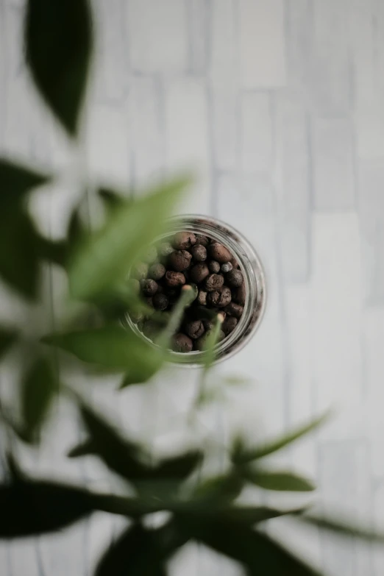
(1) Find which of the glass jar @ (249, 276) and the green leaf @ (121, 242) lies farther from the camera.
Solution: the glass jar
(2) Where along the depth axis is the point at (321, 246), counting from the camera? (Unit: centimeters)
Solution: about 39.8cm
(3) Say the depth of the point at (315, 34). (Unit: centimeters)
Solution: about 39.5cm
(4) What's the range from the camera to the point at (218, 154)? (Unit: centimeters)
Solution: about 38.9cm
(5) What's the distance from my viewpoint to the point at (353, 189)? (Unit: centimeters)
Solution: about 40.1cm
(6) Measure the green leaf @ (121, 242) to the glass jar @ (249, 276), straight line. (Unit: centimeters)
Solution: about 10.0cm
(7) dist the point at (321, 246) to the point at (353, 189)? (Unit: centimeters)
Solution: about 3.5cm
